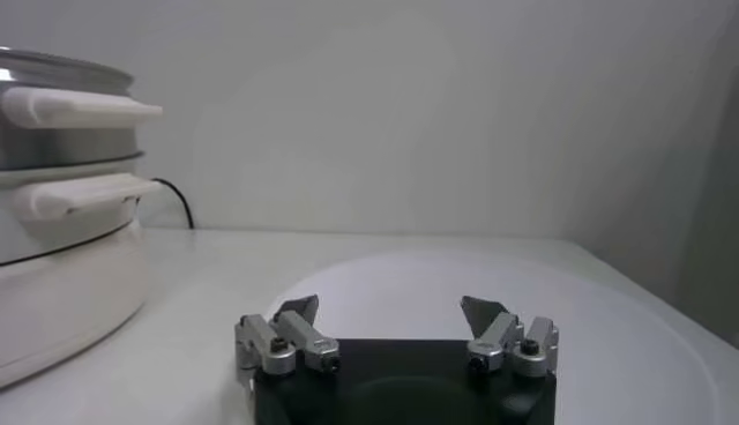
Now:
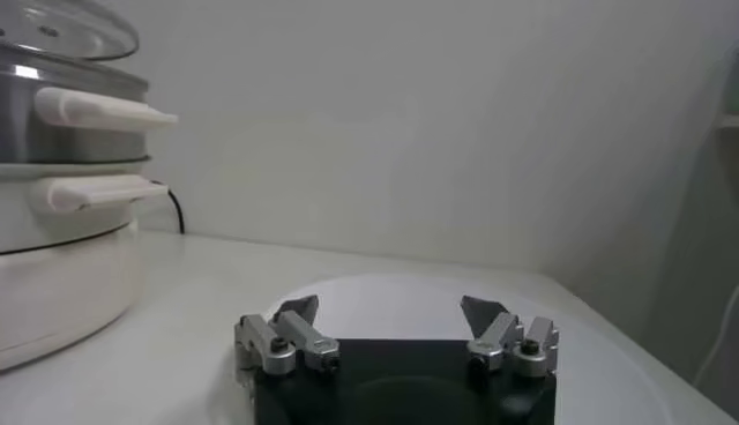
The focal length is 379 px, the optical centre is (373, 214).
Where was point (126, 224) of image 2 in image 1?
[126, 224]
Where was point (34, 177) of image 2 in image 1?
[16, 184]
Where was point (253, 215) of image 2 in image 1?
[260, 204]
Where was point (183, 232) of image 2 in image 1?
[192, 227]
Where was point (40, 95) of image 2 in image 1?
[9, 96]
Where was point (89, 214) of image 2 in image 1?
[82, 217]
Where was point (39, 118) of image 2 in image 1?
[11, 121]
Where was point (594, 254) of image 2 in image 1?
[616, 215]
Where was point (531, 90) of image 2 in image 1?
[539, 46]
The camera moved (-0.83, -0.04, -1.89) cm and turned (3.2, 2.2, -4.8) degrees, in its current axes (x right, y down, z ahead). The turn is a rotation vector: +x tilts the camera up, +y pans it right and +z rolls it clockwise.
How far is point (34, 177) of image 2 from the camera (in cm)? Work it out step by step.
Same point in image 1: (16, 184)
Lens distortion: small
With the camera's turn undone = (16, 184) rotated by (-3.2, -2.2, 4.8) degrees = (-7, 173)
Disparity in x = -7 − 34 = -41 px
Pixels from centre = -7 − 373 = -380 px
Depth = (focal length × move right − pixels from centre × move ahead) / disparity = (379 × (-0.83) − (-380) × (-1.89)) / (-41) = (-314.57 − 718.2) / (-41) = -1032.77 / (-41) = 25.2 cm
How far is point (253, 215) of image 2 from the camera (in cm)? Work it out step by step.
Same point in image 1: (260, 204)
Lens distortion: small
With the camera's turn undone = (260, 204) rotated by (-3.2, -2.2, 4.8) degrees = (244, 215)
Disparity in x = 244 − 253 = -9 px, too small to triangulate
Depth ≈ 64.1 cm
